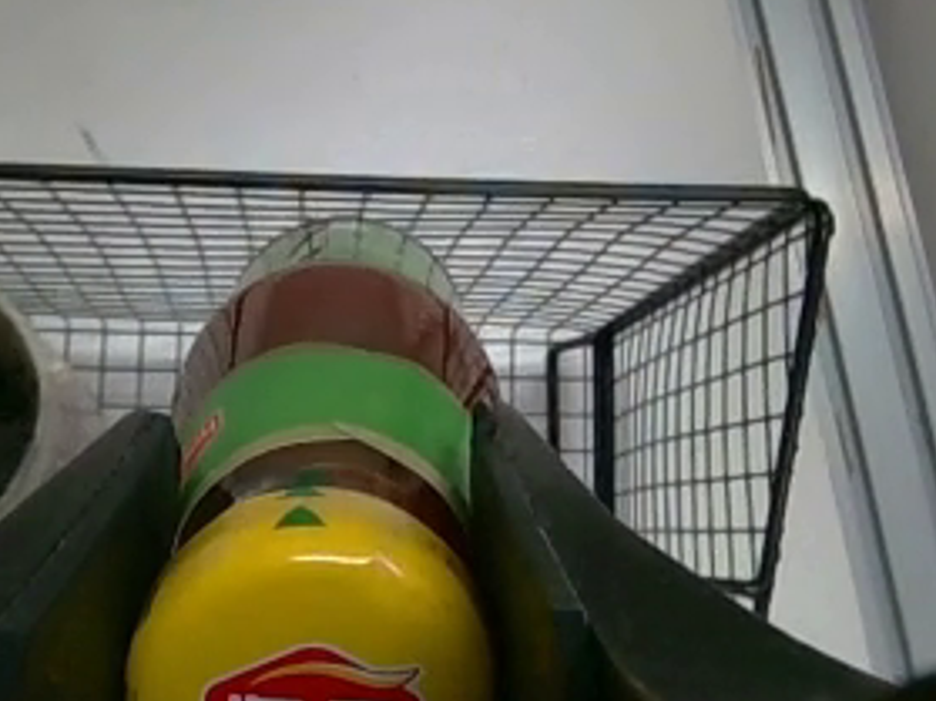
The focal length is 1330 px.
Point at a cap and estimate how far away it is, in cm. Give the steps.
Position in the image: (310, 659)
Edge pixels: (129, 680), (491, 680)
Span in pixels = 491 - 129 = 362 px
Real span ≈ 2.9 cm
Distance = focal length × real span / span in pixels = 1330 × 2.9 / 362 = 10.7 cm
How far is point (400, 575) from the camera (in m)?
0.106
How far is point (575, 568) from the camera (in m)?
0.095
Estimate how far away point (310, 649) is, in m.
0.104
